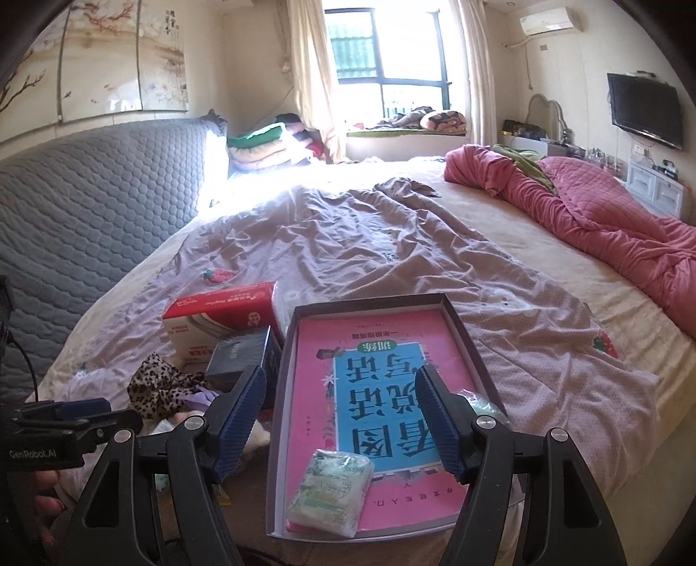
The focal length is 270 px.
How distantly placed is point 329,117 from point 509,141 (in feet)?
6.604

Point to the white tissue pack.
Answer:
(329, 496)

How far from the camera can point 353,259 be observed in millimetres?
561

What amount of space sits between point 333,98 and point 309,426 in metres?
2.761

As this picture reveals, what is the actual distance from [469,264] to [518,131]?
301.4cm

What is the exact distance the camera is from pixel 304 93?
205.5 cm

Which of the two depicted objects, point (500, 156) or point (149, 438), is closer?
point (149, 438)

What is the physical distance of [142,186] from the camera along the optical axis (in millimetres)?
775

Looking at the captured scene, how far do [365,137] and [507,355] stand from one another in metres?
2.878

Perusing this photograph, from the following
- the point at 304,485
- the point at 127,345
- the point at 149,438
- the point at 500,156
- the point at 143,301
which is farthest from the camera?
the point at 500,156

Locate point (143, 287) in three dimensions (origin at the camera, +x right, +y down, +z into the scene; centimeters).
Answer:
(-53.1, -3.0, 57.4)

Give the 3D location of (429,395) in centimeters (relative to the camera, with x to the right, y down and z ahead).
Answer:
(3.4, 3.8, 9.7)

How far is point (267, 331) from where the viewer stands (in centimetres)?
31.3

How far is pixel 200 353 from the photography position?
352mm

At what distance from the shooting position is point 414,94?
272.6 cm

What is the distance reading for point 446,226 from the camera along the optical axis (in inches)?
23.18

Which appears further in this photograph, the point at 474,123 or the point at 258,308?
the point at 474,123

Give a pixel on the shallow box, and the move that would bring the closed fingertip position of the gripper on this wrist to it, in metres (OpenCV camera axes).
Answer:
[459,325], offset (0.151, -0.002, 0.198)

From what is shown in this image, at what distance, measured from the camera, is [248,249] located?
0.649 metres
